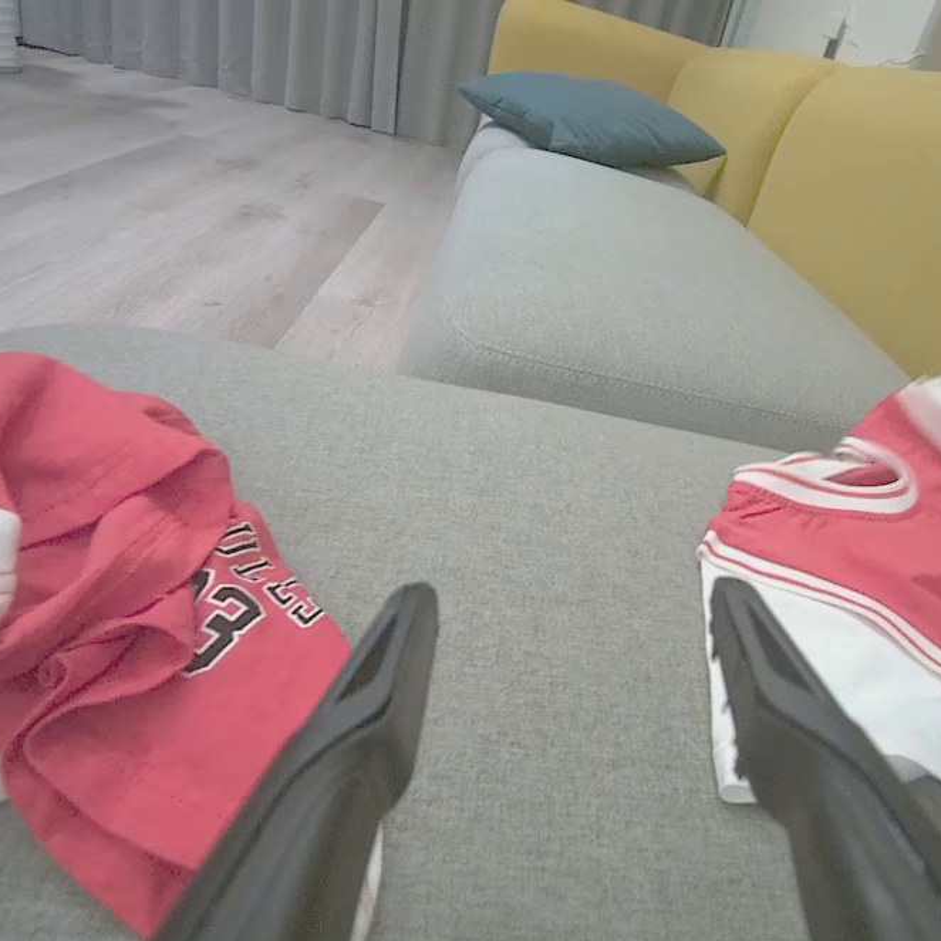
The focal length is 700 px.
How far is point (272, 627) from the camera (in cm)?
19.9
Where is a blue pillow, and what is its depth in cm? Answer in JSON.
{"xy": [590, 118], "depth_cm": 148.8}
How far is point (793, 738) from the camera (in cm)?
7.7
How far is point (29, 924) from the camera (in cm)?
14.7
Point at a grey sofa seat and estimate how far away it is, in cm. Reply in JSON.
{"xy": [590, 890], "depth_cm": 18.2}
